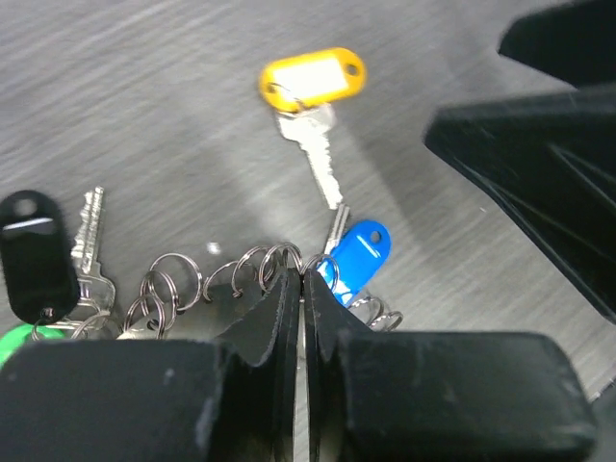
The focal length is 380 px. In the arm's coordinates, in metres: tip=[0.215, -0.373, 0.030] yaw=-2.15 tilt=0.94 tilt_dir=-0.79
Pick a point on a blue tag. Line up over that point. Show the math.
Blue tag: at (364, 247)
Going straight down, the gripper lands at: (291, 276)
Error right in the picture ≈ 0.032 m
Error up in the picture ≈ 0.013 m
Picture right, in the arm's axes = (cos(yaw), sin(yaw)) = (cos(-2.15), sin(-2.15)) = (-0.547, -0.837)
Picture up, in the arm's axes = (-sin(yaw), cos(yaw)) = (0.837, -0.547)
Move = error right · picture right + error up · picture up = 0.032 · (-0.547, -0.837) + 0.013 · (0.837, -0.547) = (-0.007, -0.034) m
Target = tip + move = (0.215, -0.373) + (-0.007, -0.034) = (0.208, -0.407) m
Length of the move = √((-0.007)² + (-0.034)²) = 0.035 m
Lined up before the move (within 0.02 m)? 0.035 ≥ 0.02, so no
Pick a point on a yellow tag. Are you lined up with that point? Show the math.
Yellow tag: at (325, 76)
Going straight down, the gripper lands at: (291, 276)
Error right in the picture ≈ 0.013 m
Error up in the picture ≈ 0.086 m
Picture right, in the arm's axes = (cos(yaw), sin(yaw)) = (cos(-2.15), sin(-2.15)) = (-0.547, -0.837)
Picture up, in the arm's axes = (-sin(yaw), cos(yaw)) = (0.837, -0.547)
Move = error right · picture right + error up · picture up = 0.013 · (-0.547, -0.837) + 0.086 · (0.837, -0.547) = (0.065, -0.058) m
Target = tip + move = (0.215, -0.373) + (0.065, -0.058) = (0.280, -0.431) m
Length of the move = √(0.065² + (-0.058)²) = 0.087 m
Lined up (within 0.02 m)? 0.087 ≥ 0.02, so no
